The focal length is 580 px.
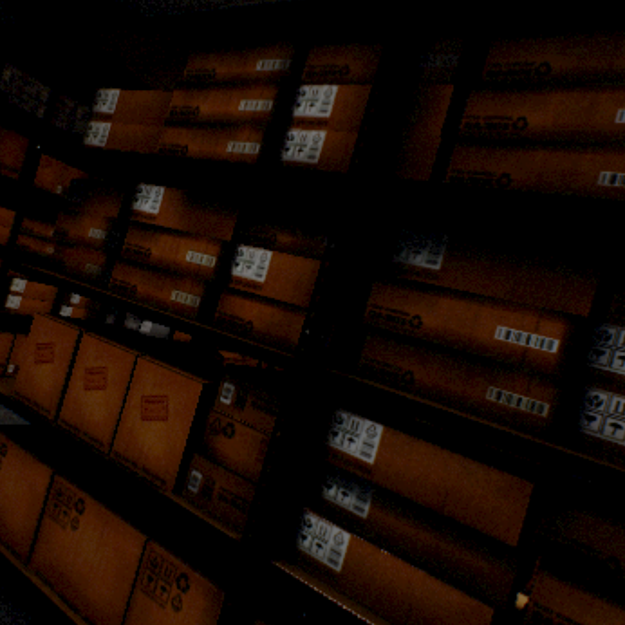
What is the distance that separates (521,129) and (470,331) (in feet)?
1.32

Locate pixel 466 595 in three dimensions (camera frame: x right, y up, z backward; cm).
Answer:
(26, -50, -111)

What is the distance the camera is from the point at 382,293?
51.2 inches

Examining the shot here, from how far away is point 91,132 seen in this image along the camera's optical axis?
6.03 ft

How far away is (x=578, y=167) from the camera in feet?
3.73

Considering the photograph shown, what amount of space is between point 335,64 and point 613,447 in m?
0.99

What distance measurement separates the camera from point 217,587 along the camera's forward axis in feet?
4.31

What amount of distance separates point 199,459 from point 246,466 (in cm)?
14

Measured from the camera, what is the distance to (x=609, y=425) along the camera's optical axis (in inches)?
43.3

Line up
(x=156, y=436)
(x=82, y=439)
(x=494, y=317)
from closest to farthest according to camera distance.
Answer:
(x=494, y=317)
(x=156, y=436)
(x=82, y=439)

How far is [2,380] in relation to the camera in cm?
188

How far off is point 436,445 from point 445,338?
8.3 inches

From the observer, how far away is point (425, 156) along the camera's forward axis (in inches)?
50.4

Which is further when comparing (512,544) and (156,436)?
(156,436)

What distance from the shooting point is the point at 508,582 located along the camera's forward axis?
1.11 meters

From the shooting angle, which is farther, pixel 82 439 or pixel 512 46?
pixel 82 439

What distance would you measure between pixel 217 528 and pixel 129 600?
1.21 feet

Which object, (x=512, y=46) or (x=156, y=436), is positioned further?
(x=156, y=436)

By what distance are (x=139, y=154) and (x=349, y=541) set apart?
114 cm

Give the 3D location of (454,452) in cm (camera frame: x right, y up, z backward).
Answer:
(25, -26, -115)

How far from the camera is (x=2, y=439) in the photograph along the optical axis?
5.71 feet

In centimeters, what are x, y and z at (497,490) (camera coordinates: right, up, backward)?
(31, -31, -111)

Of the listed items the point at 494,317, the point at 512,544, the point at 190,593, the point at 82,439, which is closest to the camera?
the point at 512,544
